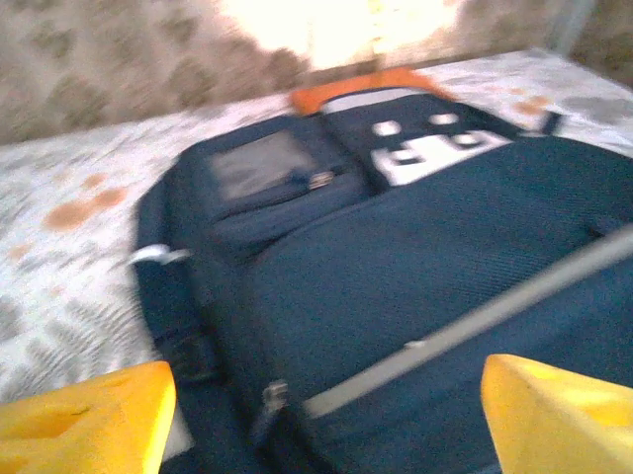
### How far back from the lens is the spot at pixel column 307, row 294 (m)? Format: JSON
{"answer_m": 0.213}

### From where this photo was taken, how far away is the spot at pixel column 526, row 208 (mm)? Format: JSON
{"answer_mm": 235}

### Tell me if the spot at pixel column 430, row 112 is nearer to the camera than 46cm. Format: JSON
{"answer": true}

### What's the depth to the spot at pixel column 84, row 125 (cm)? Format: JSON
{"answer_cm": 50.2}

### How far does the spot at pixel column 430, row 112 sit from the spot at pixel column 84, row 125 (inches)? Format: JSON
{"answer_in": 17.3}

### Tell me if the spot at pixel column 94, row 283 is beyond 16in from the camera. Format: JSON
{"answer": false}

